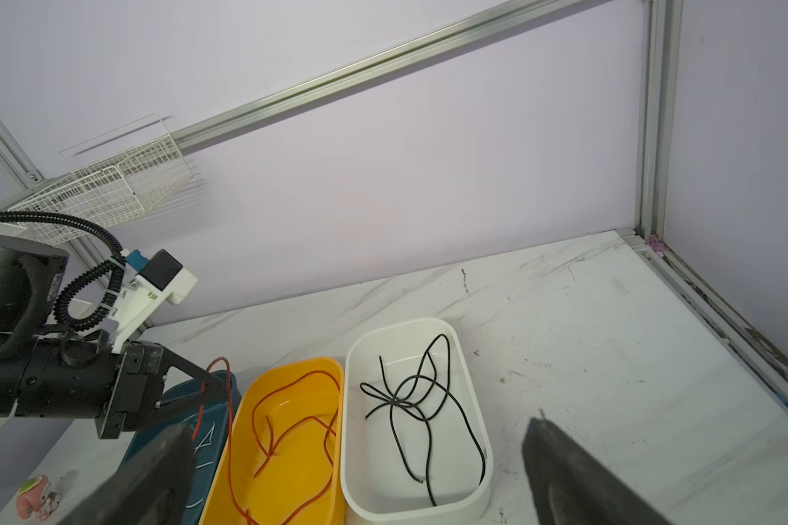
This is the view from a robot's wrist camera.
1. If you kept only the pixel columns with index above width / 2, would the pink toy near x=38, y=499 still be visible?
no
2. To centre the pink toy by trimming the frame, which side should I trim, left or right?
right
